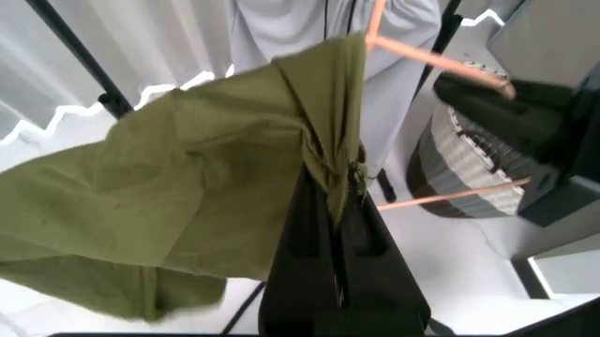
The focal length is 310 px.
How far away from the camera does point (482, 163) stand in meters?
0.867

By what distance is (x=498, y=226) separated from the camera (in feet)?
4.142

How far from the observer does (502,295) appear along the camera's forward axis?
1151 millimetres

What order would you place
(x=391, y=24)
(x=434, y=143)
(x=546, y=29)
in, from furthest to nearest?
(x=546, y=29) > (x=434, y=143) > (x=391, y=24)

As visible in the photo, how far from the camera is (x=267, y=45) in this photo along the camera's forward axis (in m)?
0.629

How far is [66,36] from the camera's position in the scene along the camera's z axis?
1.369ft

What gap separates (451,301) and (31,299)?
5.090 feet

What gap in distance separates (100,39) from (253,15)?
2.830 ft

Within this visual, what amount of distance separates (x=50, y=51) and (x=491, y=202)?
1.608m

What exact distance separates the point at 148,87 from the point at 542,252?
1848 millimetres

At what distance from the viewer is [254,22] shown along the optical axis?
1.947ft

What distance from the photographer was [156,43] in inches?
47.63

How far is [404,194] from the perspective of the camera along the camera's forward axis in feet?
4.245

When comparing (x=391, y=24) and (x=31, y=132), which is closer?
(x=391, y=24)

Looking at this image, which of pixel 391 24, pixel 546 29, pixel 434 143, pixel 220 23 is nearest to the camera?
pixel 391 24

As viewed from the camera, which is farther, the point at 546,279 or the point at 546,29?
the point at 546,29

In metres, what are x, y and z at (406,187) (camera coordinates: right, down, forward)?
(0.470, 0.075, 1.309)

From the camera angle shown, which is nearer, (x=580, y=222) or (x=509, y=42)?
(x=580, y=222)

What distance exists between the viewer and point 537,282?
3.757 ft

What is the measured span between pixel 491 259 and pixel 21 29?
6.211 feet

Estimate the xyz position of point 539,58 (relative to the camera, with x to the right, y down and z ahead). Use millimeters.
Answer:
(1201, -558, 1482)

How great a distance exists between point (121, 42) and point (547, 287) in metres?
1.886

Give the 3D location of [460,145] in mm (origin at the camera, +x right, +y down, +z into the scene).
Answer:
(489, -75, 903)
